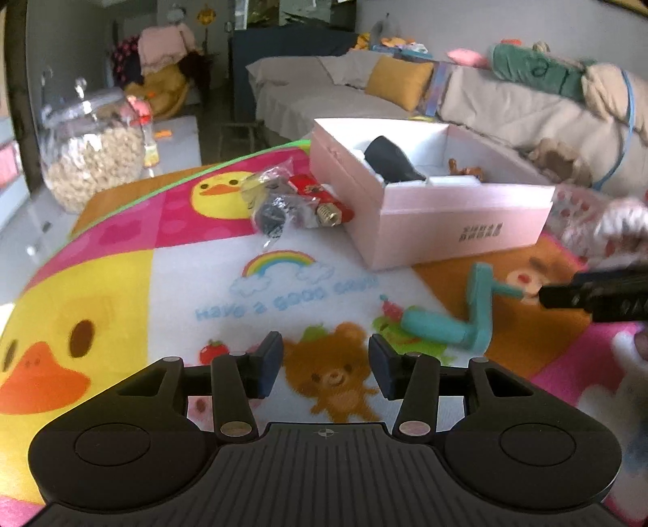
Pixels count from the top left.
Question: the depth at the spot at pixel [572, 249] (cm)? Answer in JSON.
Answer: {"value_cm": 34.0}

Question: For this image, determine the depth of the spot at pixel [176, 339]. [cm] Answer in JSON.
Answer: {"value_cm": 16.1}

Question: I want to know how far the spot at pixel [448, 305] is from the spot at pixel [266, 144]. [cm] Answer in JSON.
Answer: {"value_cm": 170.1}

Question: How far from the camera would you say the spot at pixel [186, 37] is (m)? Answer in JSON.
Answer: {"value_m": 1.688}

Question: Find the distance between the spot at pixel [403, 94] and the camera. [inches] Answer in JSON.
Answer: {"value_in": 46.2}

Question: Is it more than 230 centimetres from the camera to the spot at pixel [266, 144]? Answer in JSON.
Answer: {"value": false}

